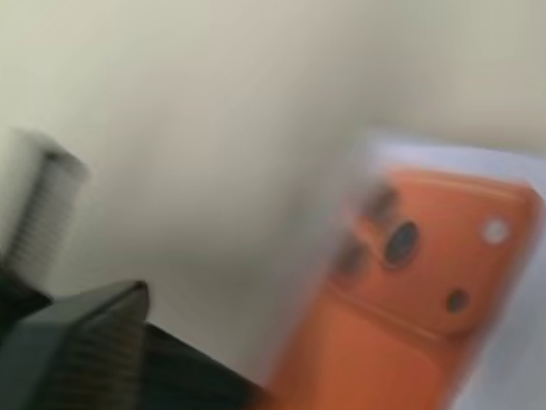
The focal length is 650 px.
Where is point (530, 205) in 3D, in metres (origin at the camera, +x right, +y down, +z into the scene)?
(0.060, 0.000, 0.146)

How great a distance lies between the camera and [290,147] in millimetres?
275

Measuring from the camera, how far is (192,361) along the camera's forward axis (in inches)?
6.90

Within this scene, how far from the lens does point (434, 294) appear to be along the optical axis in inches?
6.05

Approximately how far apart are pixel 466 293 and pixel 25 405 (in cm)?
11.0

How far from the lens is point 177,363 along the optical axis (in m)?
0.17

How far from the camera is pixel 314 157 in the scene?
265 millimetres

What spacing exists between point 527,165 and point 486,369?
51mm

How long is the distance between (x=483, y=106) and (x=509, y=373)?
119mm

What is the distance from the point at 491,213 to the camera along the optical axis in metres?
0.15

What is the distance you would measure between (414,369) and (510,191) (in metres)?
0.05

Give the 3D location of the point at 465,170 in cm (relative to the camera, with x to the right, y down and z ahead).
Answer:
(5.0, -0.9, 16.5)

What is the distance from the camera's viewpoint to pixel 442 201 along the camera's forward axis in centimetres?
16.4

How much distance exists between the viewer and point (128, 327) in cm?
9.3

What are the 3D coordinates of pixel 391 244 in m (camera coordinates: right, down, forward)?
(0.031, 0.010, 0.170)

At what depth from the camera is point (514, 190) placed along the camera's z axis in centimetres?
15.1
